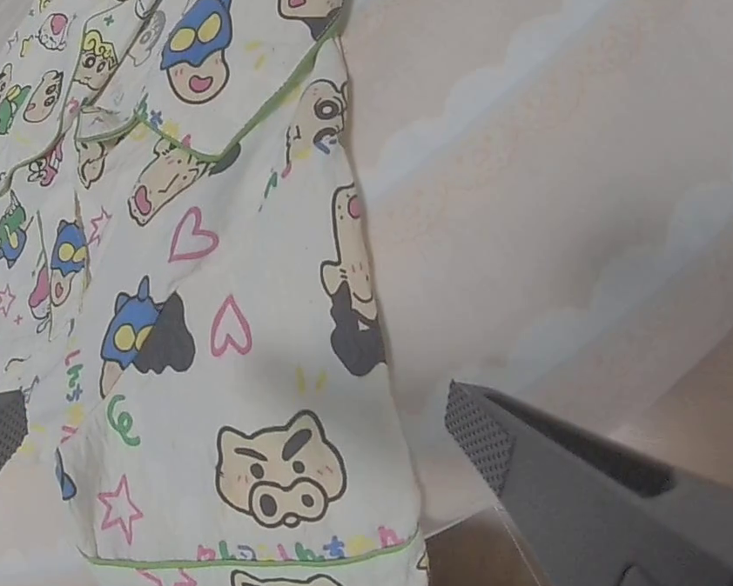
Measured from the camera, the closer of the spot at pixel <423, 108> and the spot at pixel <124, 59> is the spot at pixel <423, 108>.
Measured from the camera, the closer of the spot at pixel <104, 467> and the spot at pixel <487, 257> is the spot at pixel <487, 257>.
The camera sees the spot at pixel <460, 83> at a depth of 15.3 cm.
